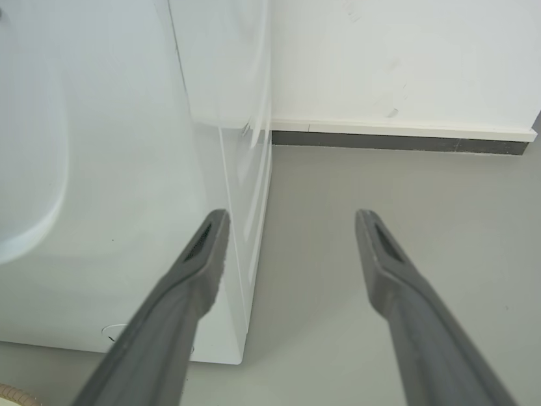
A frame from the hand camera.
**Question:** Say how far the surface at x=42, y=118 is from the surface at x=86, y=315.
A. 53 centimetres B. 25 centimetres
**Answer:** B

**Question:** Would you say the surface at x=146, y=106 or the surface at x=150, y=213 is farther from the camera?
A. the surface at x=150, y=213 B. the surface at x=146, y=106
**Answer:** A

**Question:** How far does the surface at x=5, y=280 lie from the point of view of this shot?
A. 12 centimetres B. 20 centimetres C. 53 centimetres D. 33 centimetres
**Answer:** D

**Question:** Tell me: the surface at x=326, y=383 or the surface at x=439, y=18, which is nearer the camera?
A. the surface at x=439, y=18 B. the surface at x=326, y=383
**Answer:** B

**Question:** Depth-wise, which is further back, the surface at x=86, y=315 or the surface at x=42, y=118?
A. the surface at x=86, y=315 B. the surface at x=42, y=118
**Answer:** A

